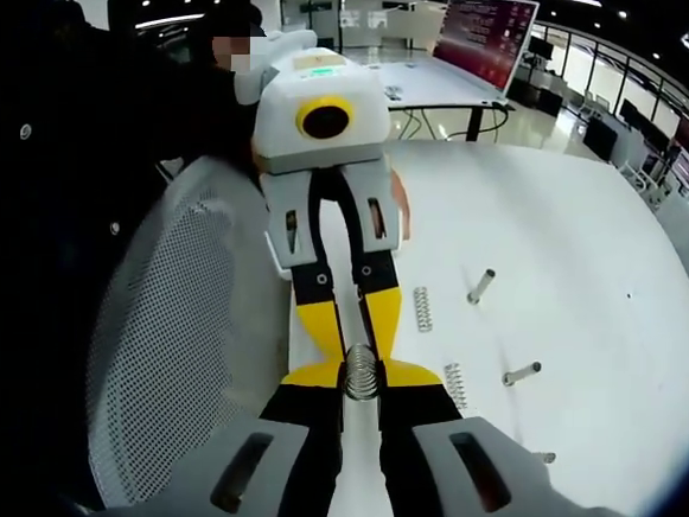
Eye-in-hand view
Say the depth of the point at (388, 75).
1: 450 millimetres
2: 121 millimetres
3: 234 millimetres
1
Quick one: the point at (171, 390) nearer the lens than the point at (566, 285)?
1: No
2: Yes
2
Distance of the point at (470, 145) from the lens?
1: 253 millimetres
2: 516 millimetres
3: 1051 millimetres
2
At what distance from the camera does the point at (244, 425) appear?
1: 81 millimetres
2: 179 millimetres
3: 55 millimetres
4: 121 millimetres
3
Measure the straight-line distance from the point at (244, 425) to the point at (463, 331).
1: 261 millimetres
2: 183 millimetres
1
